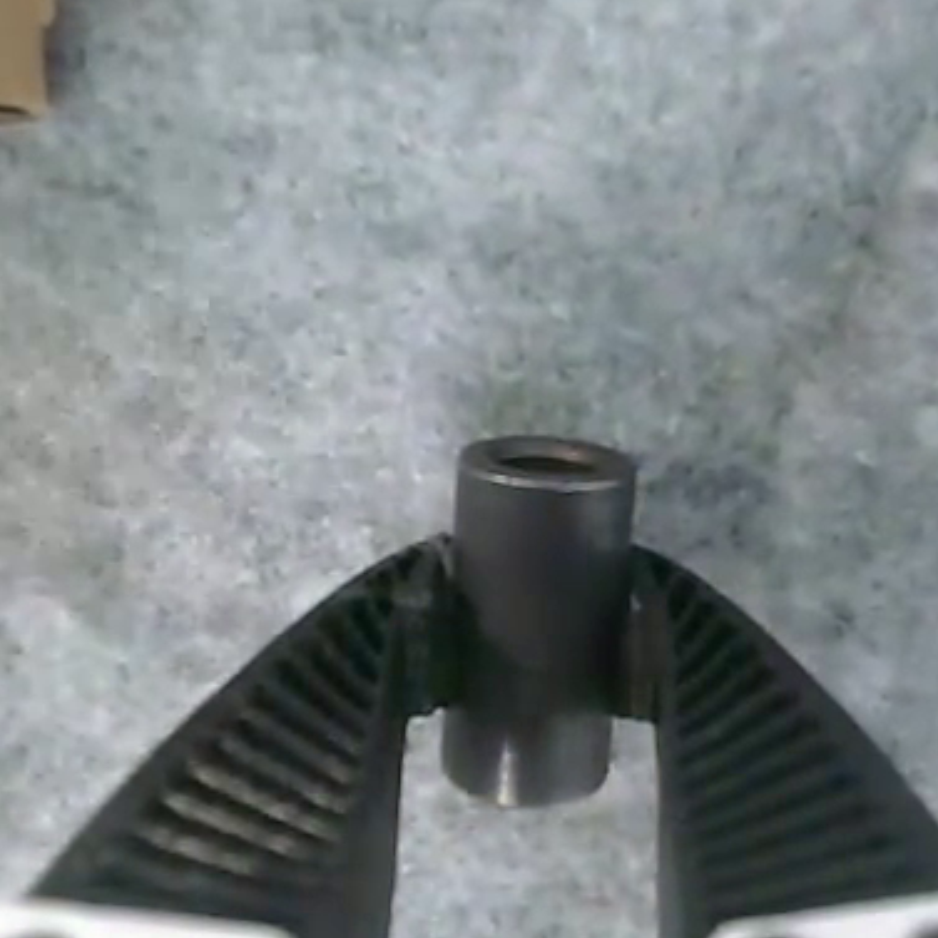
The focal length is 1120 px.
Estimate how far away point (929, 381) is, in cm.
12.7
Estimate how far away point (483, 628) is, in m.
0.114
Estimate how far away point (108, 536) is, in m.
0.135
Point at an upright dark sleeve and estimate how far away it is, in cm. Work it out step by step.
Pixel: (536, 518)
Endpoints: (533, 805), (547, 435)
Apparent span = √((547 - 533)² + (805 - 435)²) = 370 px
True span ≈ 3.9 cm
Distance from the camera = focal length × true span / apparent span = 1120 × 3.9 / 370 = 11.8 cm
